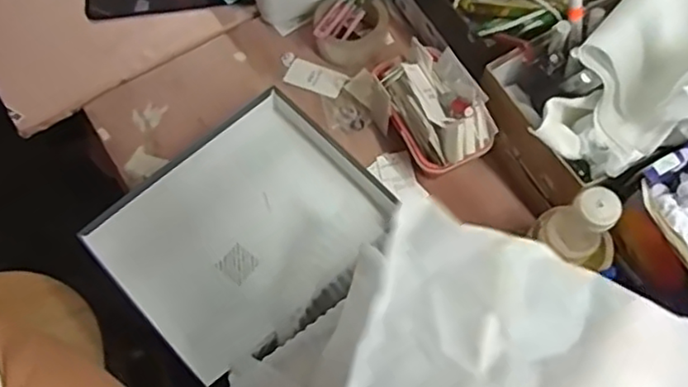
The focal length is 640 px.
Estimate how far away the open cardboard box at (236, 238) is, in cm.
75.9
